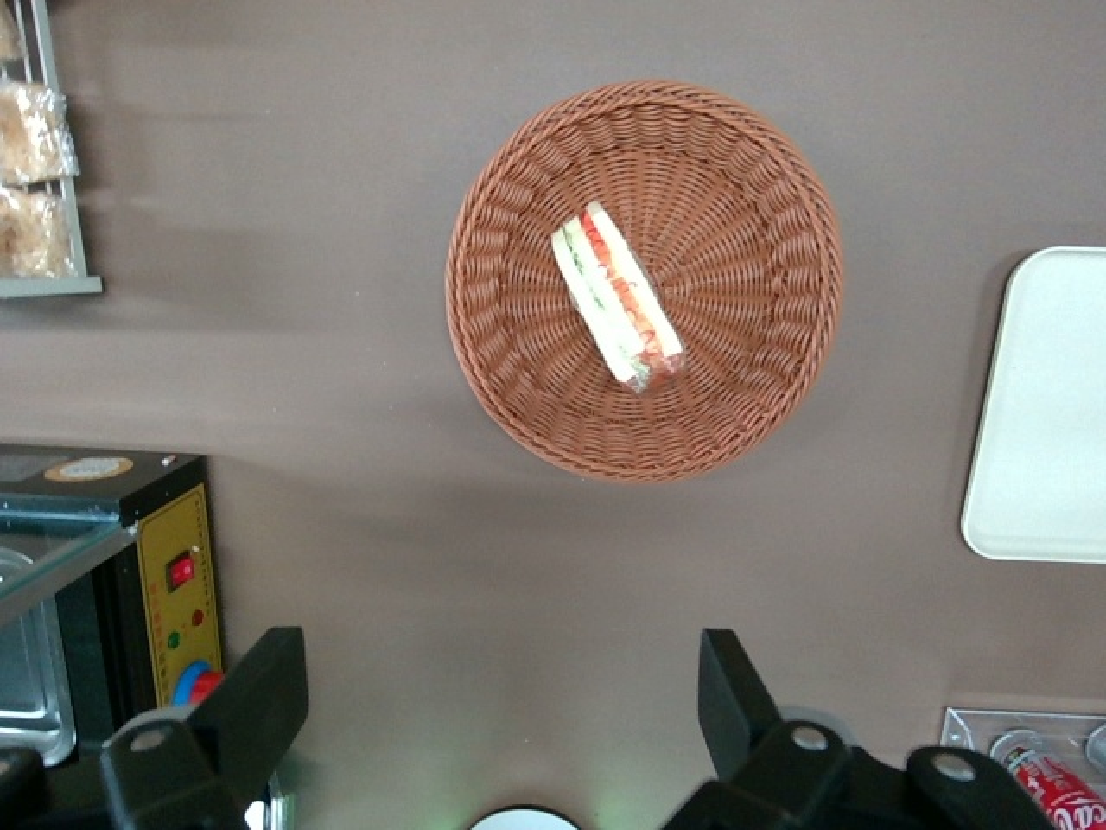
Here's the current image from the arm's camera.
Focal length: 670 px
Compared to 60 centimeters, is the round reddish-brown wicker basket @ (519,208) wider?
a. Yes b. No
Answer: b
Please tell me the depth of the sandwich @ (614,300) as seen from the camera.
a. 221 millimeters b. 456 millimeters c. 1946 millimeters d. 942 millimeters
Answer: b
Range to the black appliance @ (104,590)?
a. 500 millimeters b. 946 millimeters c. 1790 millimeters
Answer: a
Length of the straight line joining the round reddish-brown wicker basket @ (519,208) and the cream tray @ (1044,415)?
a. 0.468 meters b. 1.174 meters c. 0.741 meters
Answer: a
